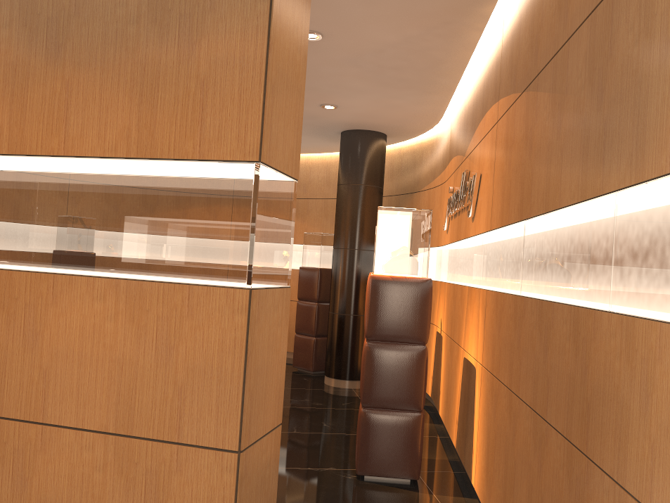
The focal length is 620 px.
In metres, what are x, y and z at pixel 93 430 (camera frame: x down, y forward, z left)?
(0.60, 2.09, 0.81)

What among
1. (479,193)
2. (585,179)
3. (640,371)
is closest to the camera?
(640,371)

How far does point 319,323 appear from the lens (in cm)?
879

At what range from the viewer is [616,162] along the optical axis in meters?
2.08

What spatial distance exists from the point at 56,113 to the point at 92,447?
1146 millimetres

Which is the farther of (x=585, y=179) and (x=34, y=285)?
(x=585, y=179)

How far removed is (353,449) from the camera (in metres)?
5.27

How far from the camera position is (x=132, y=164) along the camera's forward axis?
2.10 m

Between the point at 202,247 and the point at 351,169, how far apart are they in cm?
611

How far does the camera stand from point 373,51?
16.7 feet

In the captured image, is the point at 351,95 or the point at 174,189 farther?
the point at 351,95

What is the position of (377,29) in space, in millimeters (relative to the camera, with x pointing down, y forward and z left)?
(-1645, 4620, -318)

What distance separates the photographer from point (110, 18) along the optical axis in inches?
84.0

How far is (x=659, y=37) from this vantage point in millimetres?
1819

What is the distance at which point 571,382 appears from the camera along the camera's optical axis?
2.39 m

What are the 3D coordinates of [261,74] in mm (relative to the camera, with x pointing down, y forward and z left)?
(-565, 1992, 233)

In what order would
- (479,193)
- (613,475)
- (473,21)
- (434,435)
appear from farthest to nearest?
(434,435) → (479,193) → (473,21) → (613,475)

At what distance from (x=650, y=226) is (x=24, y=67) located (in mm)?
2132

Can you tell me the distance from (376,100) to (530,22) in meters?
3.18

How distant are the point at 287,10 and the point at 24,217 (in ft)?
3.81

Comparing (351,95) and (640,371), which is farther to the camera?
(351,95)

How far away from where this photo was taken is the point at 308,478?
4.49 meters

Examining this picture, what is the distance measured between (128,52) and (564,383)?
6.67 feet
